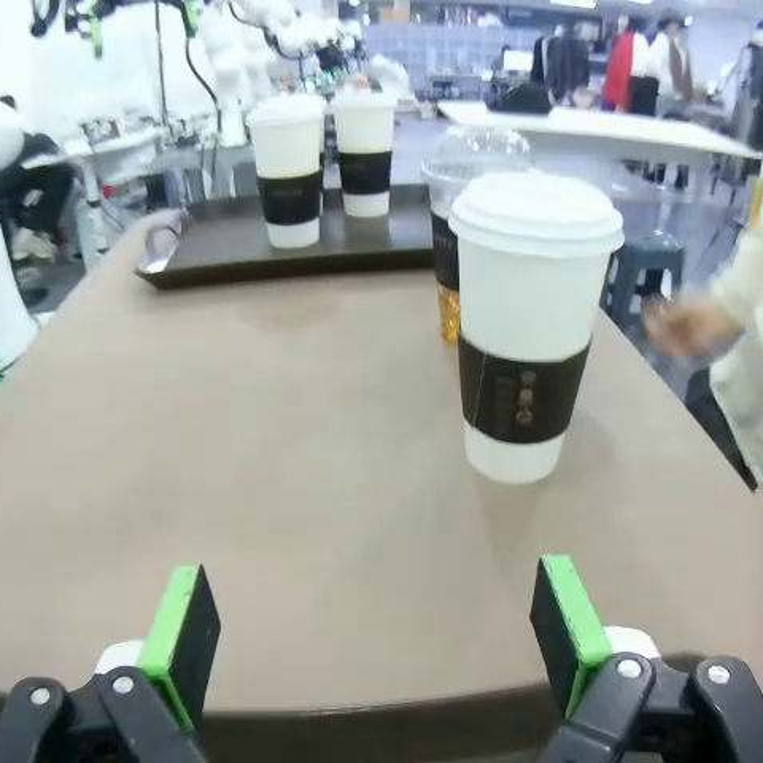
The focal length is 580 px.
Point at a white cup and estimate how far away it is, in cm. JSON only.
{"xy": [528, 325], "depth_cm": 28.1}
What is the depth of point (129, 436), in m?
0.380
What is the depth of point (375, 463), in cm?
36.5
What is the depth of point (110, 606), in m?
0.260
